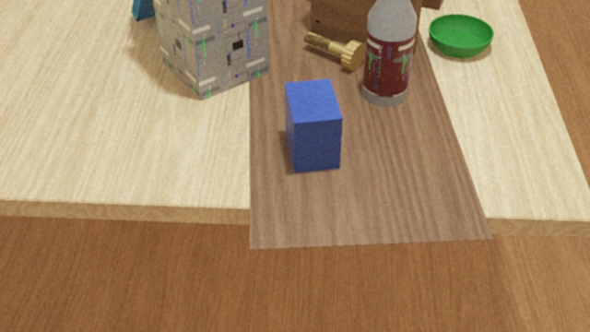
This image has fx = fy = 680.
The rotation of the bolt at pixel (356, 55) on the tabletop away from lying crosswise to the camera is 37°.
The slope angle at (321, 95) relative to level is 0°.
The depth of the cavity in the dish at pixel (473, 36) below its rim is 2.0 cm.
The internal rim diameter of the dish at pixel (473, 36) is 8.5 cm.
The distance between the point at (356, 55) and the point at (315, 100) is 18.1 cm.
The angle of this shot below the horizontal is 43°.
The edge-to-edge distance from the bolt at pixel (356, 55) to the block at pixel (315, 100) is 11.5 cm.
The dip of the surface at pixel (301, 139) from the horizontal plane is 90°.
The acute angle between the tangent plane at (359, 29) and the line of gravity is 0°.
